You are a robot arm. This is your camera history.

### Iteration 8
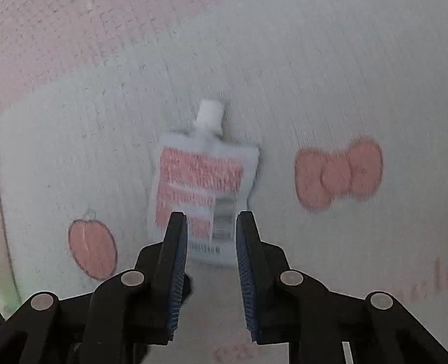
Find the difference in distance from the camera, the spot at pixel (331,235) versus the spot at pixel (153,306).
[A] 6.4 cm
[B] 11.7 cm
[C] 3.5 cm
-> [B] 11.7 cm
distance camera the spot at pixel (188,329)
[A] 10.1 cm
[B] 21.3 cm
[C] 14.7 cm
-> [B] 21.3 cm

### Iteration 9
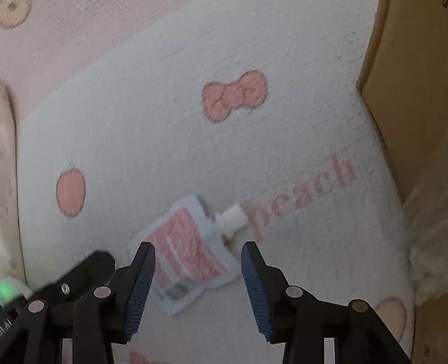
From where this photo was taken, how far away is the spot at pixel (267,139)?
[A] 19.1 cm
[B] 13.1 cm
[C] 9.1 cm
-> [A] 19.1 cm
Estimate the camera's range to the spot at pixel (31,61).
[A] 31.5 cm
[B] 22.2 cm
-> [B] 22.2 cm
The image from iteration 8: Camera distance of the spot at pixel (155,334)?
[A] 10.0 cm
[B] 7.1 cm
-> [B] 7.1 cm
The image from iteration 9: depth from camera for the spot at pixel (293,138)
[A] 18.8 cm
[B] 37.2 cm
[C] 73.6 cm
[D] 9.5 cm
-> [A] 18.8 cm
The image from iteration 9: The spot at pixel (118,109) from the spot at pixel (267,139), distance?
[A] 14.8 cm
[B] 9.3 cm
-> [A] 14.8 cm
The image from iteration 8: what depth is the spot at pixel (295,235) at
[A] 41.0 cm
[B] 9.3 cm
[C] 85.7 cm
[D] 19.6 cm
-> [D] 19.6 cm
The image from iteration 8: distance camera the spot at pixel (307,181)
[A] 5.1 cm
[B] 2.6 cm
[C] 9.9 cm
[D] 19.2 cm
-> [D] 19.2 cm
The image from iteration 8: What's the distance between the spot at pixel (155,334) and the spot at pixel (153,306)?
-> 0.8 cm
